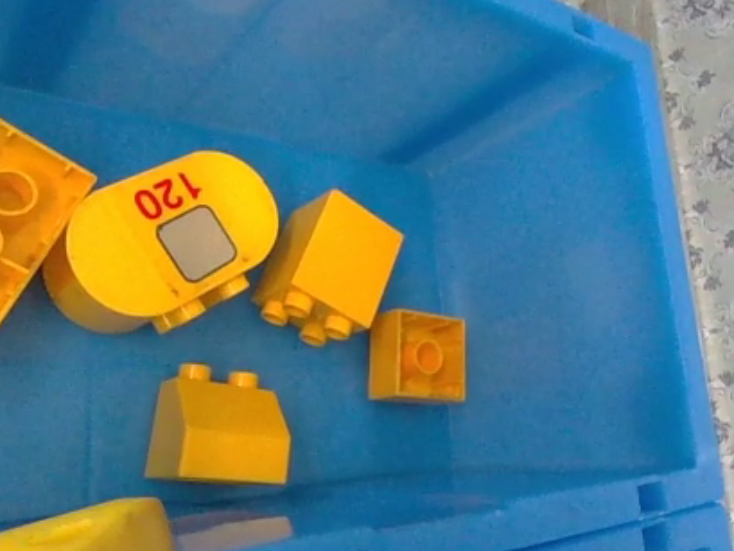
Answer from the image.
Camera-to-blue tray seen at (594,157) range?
Roughly 234 mm.
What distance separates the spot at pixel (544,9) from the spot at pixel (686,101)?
Best guess: 319 mm.
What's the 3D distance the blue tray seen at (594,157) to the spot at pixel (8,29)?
Around 180 mm.
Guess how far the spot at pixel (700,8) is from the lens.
Roughly 467 mm.
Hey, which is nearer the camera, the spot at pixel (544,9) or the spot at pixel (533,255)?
Going with the spot at pixel (544,9).
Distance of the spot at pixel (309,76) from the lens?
Looks like 227 mm.
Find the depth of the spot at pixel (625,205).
223 mm.
